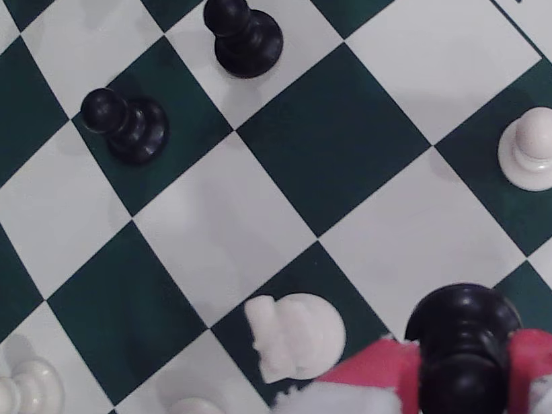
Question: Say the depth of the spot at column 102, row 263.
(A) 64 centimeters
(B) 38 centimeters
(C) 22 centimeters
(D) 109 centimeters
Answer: C

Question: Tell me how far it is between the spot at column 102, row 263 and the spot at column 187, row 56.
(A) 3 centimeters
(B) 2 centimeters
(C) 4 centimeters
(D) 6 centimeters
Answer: D

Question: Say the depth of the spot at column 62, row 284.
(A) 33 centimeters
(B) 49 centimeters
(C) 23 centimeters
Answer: C

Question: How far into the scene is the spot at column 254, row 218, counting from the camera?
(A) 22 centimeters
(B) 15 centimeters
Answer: A

